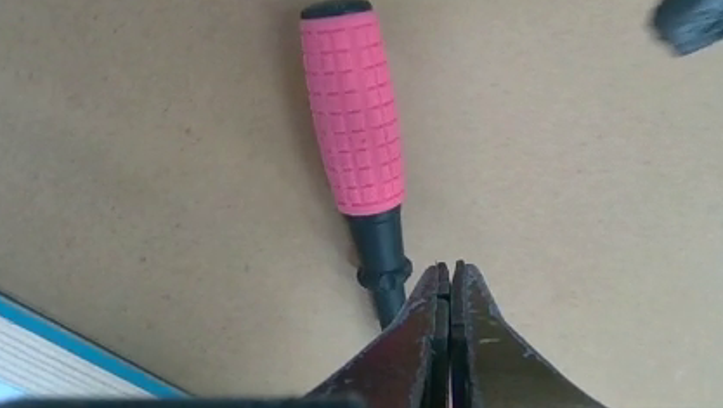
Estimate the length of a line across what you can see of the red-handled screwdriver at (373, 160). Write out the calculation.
True size ≈ 2.0 cm
Edges: (327, 169), (400, 156)
Size in pixels = √((400 - 327)² + (169 - 156)²) = 74 px
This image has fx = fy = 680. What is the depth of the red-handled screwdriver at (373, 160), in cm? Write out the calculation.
Depth = focal length × true size / size in pixels = 680 × 2.0 / 74 = 18.4 cm
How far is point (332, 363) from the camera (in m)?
0.21
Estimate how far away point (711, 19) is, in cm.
11.1
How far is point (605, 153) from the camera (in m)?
0.22
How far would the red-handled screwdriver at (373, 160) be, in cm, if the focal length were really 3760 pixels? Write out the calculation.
Depth = focal length × true size / size in pixels = 3760 × 2.0 / 74 = 101.6 cm
